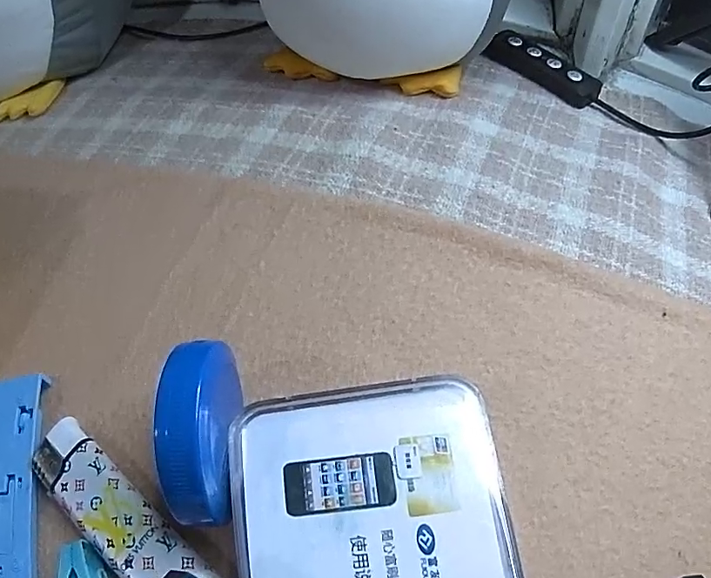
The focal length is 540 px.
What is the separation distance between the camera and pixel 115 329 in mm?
191

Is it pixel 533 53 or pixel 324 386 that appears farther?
pixel 533 53

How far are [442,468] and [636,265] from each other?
0.424ft

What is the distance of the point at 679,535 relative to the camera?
13.4cm

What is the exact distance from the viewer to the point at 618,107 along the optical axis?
26.0 centimetres

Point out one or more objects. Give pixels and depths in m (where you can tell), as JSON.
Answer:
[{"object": "patterned lighter", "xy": [119, 519], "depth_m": 0.139}, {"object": "blue round lid", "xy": [197, 432], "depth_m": 0.118}, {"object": "clear square case", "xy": [376, 514]}, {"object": "blue phone stand", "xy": [2, 484], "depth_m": 0.152}]

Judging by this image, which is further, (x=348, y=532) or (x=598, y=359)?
(x=598, y=359)

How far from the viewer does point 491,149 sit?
238 millimetres

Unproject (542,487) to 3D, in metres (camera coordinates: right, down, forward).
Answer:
(0.056, 0.059, 0.147)

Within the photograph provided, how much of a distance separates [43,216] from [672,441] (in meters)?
0.287

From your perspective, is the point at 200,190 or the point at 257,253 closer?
the point at 257,253

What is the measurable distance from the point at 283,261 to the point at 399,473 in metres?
0.101

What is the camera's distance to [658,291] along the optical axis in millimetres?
187

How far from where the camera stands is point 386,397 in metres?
0.141

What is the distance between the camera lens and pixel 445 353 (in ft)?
0.577

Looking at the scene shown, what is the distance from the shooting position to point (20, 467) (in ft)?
0.508

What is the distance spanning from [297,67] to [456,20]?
0.294 feet

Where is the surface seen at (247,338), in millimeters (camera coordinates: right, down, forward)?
(-37, 16, 184)
